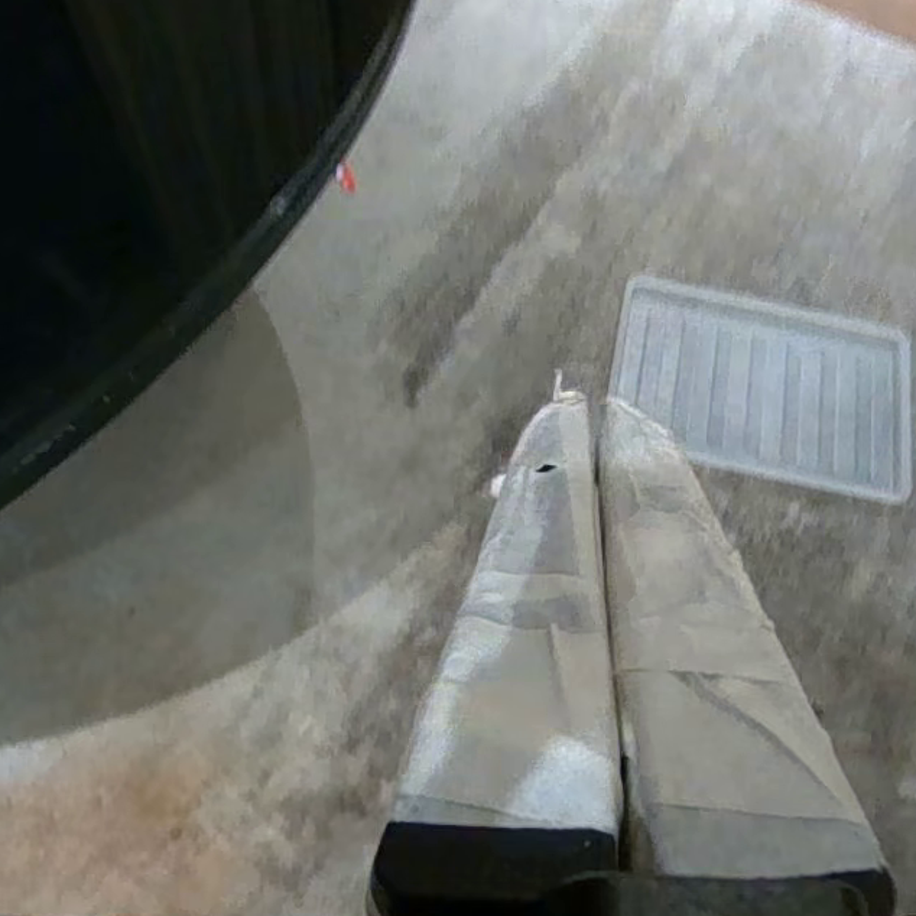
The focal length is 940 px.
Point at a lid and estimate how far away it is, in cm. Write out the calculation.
Location: (762, 389)
Edge pixels: (612, 358), (912, 419)
Size in pixels = √((912 - 612)² + (419 - 358)²) = 306 px
Actual size ≈ 27.8 cm
Distance from the camera = focal length × actual size / size in pixels = 940 × 27.8 / 306 = 85.4 cm
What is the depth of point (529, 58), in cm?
102.6
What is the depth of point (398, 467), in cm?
78.7
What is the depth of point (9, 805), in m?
0.65
